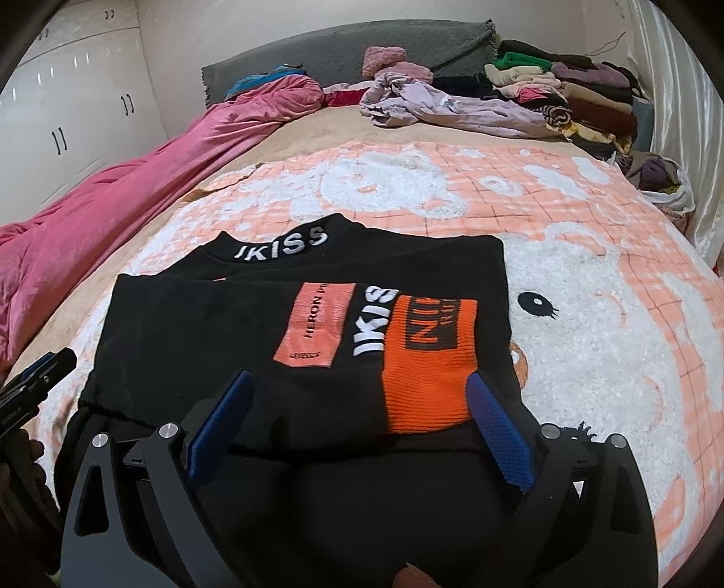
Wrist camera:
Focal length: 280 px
Which sits closer to the camera, the point at x=420, y=168 or the point at x=399, y=282, in this frame?
A: the point at x=420, y=168
B: the point at x=399, y=282
Answer: B: the point at x=399, y=282
What distance is the point at x=410, y=360 from the camera at?
A: 0.310 m
B: 0.146 m
C: 0.657 m
Answer: B: 0.146 m
From the viewpoint of this shot, is the point at x=460, y=280 under 0.082 m away?
A: Yes
B: No
Answer: B: No
What depth does the camera see the point at x=437, y=79 at?
A: 1.252 m
B: 0.581 m
Answer: A: 1.252 m
How far apart, point to point, are the point at x=462, y=73 and the point at x=437, y=79?
A: 0.123 m
B: 0.222 m
Answer: B: 0.222 m
Is the point at x=462, y=73 out past 3 m from the camera?
A: Yes
B: No
Answer: B: No
How far from the point at x=460, y=280 is the point at x=410, y=360?
A: 0.078 m
B: 0.125 m
Answer: A: 0.078 m
